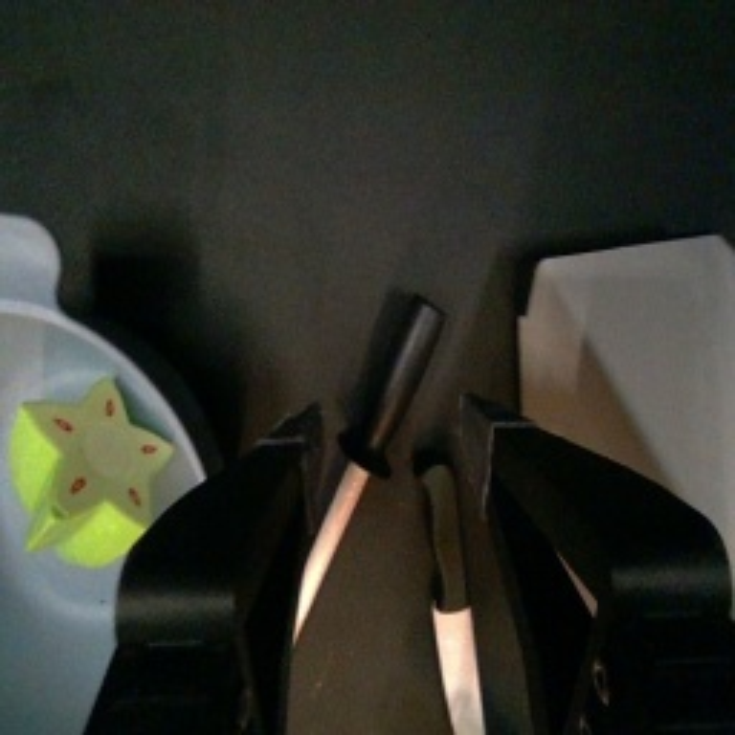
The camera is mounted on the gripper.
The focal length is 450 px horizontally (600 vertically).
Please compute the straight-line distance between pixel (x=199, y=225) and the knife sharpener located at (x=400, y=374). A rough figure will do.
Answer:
About 0.09 meters apart.
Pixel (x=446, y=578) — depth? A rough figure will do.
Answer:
Maybe 0.19 meters.
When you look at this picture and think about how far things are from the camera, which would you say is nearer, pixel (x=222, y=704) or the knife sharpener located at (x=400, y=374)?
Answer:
Pixel (x=222, y=704), by the look of it.
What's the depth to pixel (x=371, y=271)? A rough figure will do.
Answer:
0.18 meters from the camera.
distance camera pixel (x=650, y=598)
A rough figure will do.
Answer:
I'd estimate 0.07 meters.
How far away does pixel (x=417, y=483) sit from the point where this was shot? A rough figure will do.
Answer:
I'd say 0.19 meters.
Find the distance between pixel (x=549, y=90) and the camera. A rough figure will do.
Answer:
I'd estimate 0.18 meters.
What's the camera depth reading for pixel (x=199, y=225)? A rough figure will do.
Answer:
The camera is 0.17 meters from pixel (x=199, y=225).
